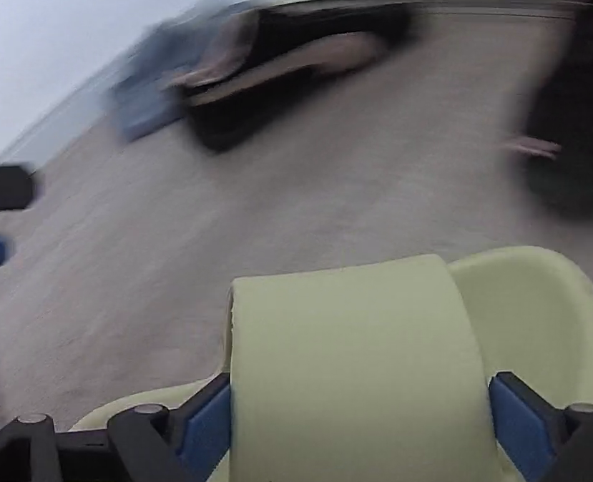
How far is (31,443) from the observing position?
8.0 cm

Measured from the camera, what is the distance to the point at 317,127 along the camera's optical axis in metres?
0.423

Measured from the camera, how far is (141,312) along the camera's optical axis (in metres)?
0.343

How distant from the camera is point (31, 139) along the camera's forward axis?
713 mm

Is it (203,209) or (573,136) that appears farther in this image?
(203,209)

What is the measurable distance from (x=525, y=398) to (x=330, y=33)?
39.1 cm

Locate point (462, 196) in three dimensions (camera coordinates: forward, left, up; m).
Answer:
(0.286, -0.092, 0.025)

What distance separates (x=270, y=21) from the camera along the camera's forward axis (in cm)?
41.3

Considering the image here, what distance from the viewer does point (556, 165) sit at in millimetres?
234

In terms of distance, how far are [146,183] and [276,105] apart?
147mm

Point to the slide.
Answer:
(404, 376)

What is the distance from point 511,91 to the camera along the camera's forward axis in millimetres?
344

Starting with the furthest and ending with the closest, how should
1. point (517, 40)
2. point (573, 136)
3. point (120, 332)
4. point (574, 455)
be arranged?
point (517, 40) > point (120, 332) > point (573, 136) > point (574, 455)

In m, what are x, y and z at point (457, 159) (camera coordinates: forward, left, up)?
(0.313, -0.097, 0.050)

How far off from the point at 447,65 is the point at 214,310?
0.271 m

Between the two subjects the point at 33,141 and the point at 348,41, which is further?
the point at 33,141

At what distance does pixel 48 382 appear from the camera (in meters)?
0.336

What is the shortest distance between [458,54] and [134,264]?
313mm
